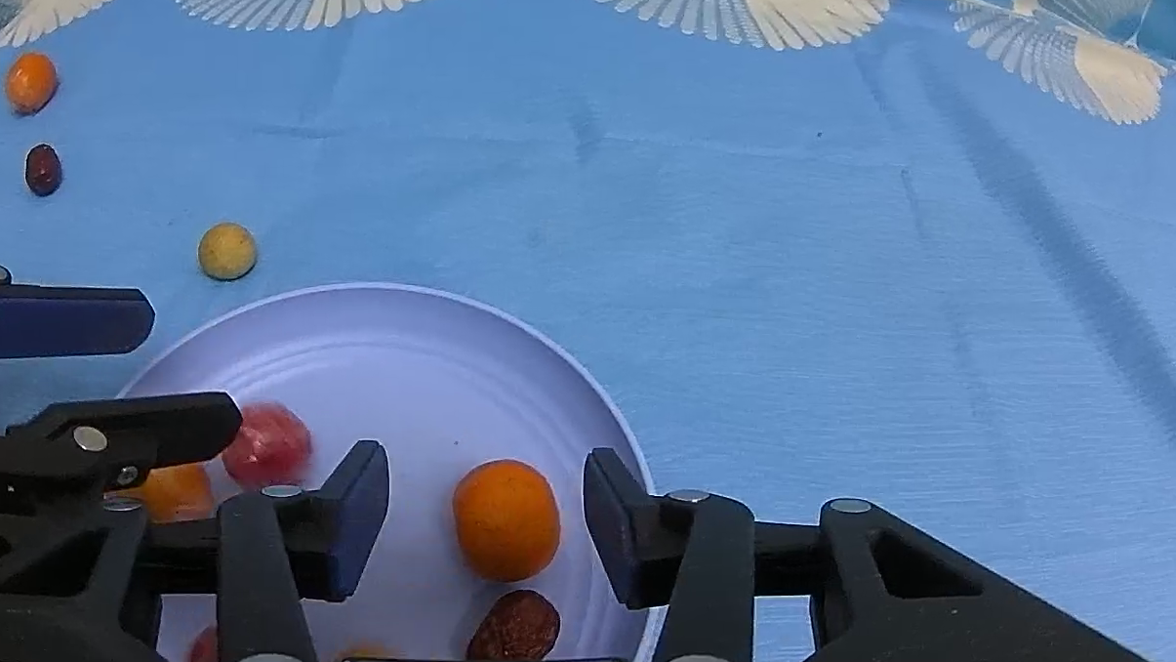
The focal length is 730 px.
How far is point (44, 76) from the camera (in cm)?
40.6
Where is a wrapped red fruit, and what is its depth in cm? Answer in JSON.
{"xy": [268, 459], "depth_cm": 22.8}
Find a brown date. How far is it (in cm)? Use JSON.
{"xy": [517, 625], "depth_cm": 20.1}
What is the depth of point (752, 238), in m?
0.327
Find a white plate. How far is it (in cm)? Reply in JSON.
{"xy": [395, 340], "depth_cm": 28.0}
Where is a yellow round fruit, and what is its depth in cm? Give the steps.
Location: (227, 252)
Edges: (225, 282), (229, 221)
Span in pixels = √((229 - 225)² + (282 - 221)²) = 61 px
True span ≈ 2.8 cm
Depth = focal length × true span / span in pixels = 730 × 2.8 / 61 = 33.5 cm
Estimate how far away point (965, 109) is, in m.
0.389
